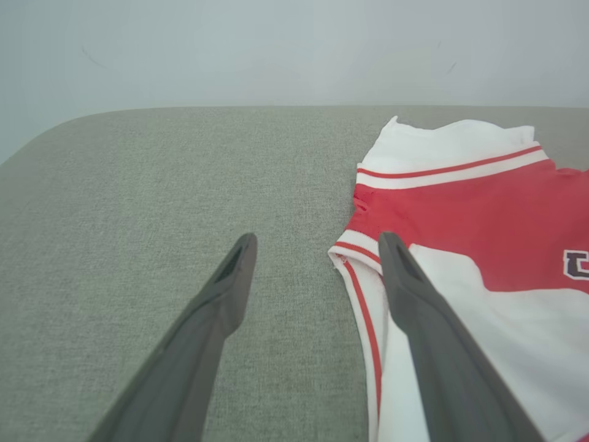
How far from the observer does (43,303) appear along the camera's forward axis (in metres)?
0.18

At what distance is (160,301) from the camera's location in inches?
6.86

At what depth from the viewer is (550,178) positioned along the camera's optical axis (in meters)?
0.22

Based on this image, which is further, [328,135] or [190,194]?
[328,135]

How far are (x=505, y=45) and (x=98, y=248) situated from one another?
2.029ft

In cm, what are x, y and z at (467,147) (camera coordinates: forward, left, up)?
(24.1, -14.5, 6.2)

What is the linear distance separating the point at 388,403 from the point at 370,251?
0.08 meters

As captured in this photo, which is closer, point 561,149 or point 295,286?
point 295,286

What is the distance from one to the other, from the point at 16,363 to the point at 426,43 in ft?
1.93

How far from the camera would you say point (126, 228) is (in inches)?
8.50

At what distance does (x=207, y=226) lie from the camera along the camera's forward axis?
211 mm

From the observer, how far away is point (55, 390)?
147 millimetres

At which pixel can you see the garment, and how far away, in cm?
[473,202], 21.0 cm

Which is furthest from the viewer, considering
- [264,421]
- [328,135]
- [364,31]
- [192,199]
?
[364,31]

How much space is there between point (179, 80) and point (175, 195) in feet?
1.12

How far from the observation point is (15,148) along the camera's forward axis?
553mm

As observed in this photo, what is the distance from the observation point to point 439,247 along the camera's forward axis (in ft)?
0.61

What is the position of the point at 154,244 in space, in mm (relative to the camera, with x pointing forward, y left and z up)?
(203, 94, -16)
